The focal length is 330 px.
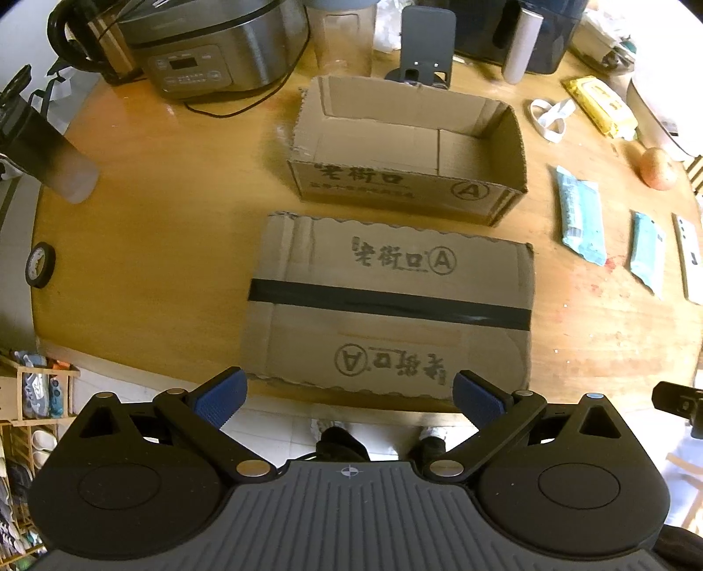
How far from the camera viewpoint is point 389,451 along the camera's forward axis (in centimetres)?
95.4

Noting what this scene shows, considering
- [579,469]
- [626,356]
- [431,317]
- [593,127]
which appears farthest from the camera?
[593,127]

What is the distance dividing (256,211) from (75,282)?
0.949ft

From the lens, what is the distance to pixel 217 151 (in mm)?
369

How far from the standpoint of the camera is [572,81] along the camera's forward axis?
37.6 centimetres

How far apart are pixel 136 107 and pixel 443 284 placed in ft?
1.836

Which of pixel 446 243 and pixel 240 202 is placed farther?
pixel 240 202

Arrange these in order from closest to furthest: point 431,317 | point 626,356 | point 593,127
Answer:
point 431,317, point 626,356, point 593,127

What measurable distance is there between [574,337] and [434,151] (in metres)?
0.274

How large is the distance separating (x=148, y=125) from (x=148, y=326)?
318mm

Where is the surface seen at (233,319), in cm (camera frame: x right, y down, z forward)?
(-11.9, 2.3, 32.4)

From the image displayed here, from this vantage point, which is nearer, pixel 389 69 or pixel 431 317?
pixel 431 317

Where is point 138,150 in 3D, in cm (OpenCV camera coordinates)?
(-31.4, -21.8, 37.8)

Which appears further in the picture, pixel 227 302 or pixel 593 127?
pixel 593 127

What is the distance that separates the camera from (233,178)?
35.9 cm

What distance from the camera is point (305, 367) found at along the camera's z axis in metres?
0.226

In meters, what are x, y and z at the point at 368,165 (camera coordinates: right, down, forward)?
(0.023, -0.150, 0.352)

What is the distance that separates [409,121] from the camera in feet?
1.172

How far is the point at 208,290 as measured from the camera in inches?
13.02

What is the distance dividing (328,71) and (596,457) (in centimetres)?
44.5

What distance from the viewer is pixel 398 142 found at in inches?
14.09

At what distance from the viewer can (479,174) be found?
0.346 meters

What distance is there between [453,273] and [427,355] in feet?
0.212
